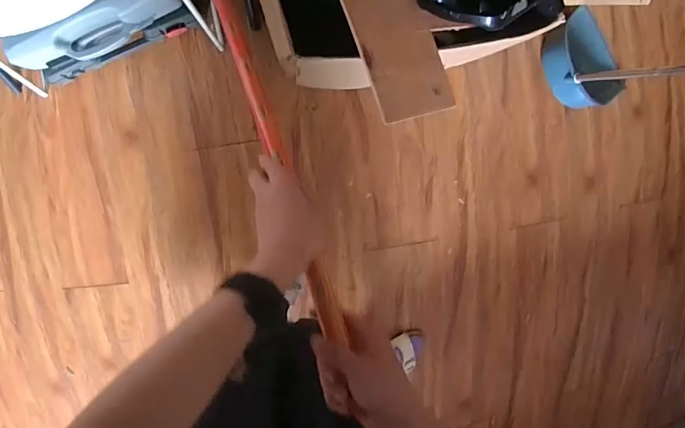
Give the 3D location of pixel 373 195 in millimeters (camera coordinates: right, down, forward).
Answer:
(73, -43, 1121)

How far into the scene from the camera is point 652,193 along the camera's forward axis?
1265 millimetres

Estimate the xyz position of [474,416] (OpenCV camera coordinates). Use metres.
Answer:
(0.408, 0.591, 1.276)

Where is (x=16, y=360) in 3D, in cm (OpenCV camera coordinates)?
(-92.5, 44.7, 109.5)

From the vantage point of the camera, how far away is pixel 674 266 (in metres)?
1.317

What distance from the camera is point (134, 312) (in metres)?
1.112

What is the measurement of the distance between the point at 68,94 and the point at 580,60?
1.302m

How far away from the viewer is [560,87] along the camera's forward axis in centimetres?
112.0

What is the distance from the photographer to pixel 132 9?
739mm

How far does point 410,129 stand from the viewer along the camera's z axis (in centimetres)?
110.9

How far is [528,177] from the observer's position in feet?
3.880

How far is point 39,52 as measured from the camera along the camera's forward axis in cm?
73.5

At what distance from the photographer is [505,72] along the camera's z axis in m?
1.102
